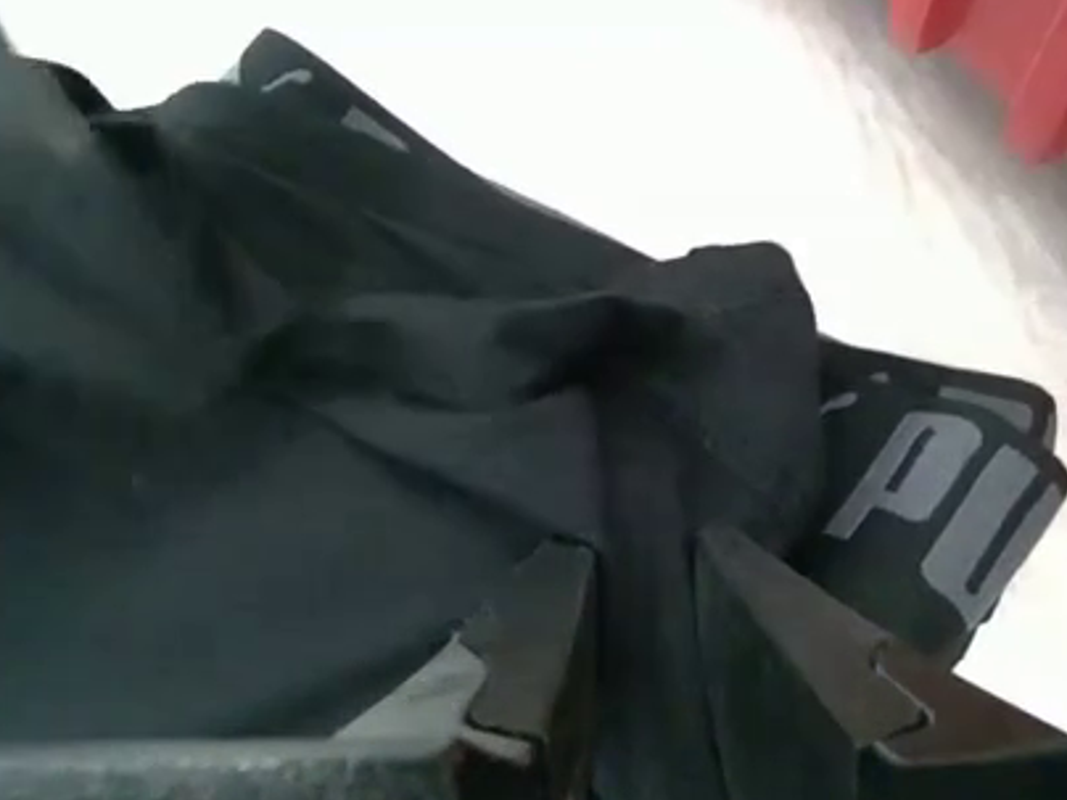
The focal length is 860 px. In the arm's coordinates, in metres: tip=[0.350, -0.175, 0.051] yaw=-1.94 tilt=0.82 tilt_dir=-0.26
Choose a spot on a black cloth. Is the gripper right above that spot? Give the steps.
Black cloth: pixel (30, 561)
Spot straight below the gripper: (642, 570)
Error right in the picture ~ -0.094 m
Error up in the picture ~ 0.007 m
Picture right, in the arm's axes = (cos(yaw), sin(yaw)) = (cos(-1.94), sin(-1.94)) = (-0.361, -0.933)
Picture up, in the arm's axes = (-sin(yaw), cos(yaw)) = (0.933, -0.361)
Move = error right * picture right + error up * picture up = -0.094 * (-0.361, -0.933) + 0.007 * (0.933, -0.361) = (0.040, 0.085) m
Goal = tip + move = (0.350, -0.175) + (0.040, 0.085) = (0.390, -0.090) m
Length of the move = sqrt(0.040**2 + 0.085**2) = 0.094 m
Lined up (within 0.02 m)? 0.094 >= 0.02, so no
